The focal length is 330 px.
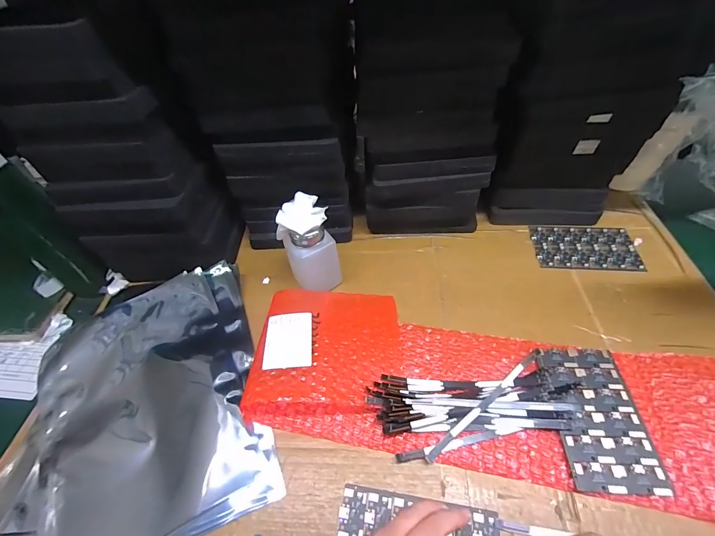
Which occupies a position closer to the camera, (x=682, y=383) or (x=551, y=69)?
(x=682, y=383)

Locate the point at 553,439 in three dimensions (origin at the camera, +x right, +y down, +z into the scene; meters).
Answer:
(0.187, 0.163, 0.318)

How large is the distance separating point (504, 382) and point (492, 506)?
0.112 metres

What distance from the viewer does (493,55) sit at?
0.337 m

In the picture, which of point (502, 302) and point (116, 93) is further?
point (502, 302)

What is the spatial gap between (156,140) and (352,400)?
0.348 metres

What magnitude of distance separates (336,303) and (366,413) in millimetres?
132

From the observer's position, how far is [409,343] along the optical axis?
0.388 metres

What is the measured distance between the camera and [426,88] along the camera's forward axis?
358mm

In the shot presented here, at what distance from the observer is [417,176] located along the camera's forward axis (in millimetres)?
423

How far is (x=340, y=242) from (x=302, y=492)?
1.009 feet

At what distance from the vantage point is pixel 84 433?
354 millimetres

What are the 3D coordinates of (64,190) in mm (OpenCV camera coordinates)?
(-338, -89, 386)

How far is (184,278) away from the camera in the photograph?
0.450 m

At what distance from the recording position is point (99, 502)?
30.8 cm

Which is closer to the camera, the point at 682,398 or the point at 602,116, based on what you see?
the point at 682,398

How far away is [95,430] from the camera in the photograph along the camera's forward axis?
1.172ft

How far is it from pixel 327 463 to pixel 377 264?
10.07 inches

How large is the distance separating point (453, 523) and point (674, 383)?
267 mm

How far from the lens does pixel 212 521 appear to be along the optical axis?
0.290 metres

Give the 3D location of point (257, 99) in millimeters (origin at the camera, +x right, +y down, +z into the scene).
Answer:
(-127, -215, 426)
